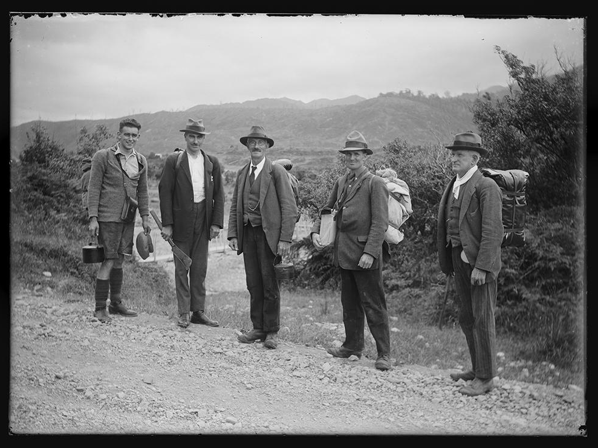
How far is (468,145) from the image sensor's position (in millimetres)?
4448

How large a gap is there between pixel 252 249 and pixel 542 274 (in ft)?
12.2

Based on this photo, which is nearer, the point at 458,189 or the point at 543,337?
the point at 458,189

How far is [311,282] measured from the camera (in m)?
9.92

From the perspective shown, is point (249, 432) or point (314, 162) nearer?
point (249, 432)

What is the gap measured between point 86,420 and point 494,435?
3480mm

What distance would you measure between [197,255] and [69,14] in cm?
271

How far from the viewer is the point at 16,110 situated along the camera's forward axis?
5.08m

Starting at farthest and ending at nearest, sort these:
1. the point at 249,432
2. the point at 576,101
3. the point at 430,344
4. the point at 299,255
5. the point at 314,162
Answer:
the point at 299,255 → the point at 314,162 → the point at 430,344 → the point at 576,101 → the point at 249,432

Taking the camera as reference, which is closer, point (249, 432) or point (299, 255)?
point (249, 432)

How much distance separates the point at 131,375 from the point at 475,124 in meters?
5.08

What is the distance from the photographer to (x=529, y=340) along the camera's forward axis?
6.22 meters

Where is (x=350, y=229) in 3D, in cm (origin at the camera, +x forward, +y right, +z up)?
(501, 50, -6)

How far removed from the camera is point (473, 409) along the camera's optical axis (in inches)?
173

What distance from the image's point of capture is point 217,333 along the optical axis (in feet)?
18.7

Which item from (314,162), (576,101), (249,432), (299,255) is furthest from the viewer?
(299,255)

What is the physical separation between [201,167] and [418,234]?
4203mm

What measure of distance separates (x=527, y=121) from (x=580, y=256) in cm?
195

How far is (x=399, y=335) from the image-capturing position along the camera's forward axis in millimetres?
6632

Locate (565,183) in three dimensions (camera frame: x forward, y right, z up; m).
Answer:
(5.88, 3.01, 0.46)

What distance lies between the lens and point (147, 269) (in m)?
8.45

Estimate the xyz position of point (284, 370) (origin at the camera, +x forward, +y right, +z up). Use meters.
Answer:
(4.95, -0.14, -1.40)

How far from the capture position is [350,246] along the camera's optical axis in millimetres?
4988
